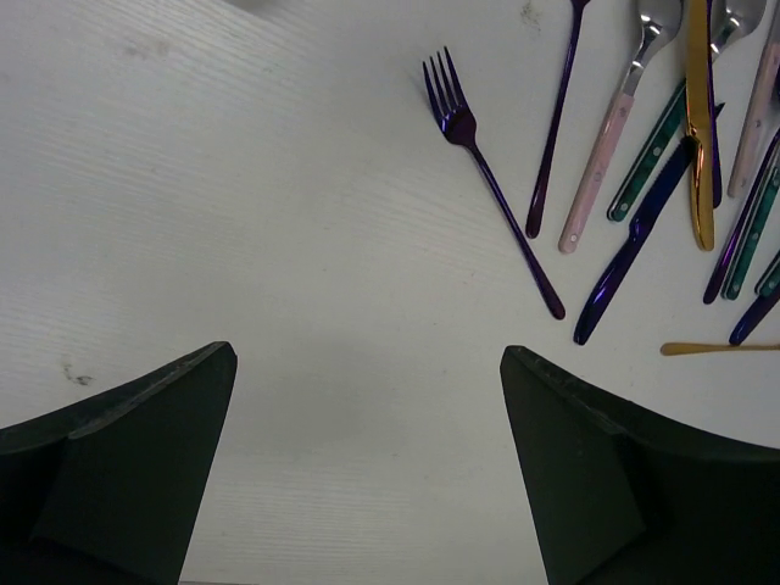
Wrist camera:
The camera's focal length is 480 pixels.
From the viewpoint of someone looking out from the camera, is the pink handle at x=618, y=112 on their left or right? Answer in JSON.
=> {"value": "right"}
Quick one, camera's view: which side of the pink handle at x=618, y=112 is closer to the gripper, left or right? Answer in JSON.
=> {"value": "left"}
To centre the purple handle at x=545, y=287 in the photo, should the purple handle at x=545, y=287 be slid right or left, as seen from the camera? Answer in JSON.
=> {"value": "left"}
